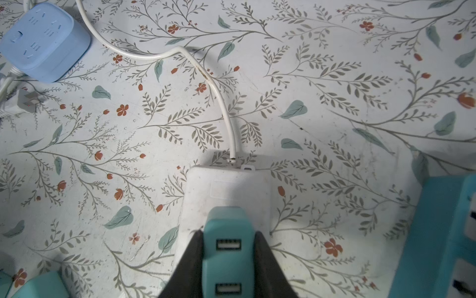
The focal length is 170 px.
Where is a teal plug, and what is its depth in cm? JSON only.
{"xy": [227, 258], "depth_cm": 7.9}
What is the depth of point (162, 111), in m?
0.213
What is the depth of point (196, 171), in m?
0.157
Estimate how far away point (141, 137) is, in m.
0.207
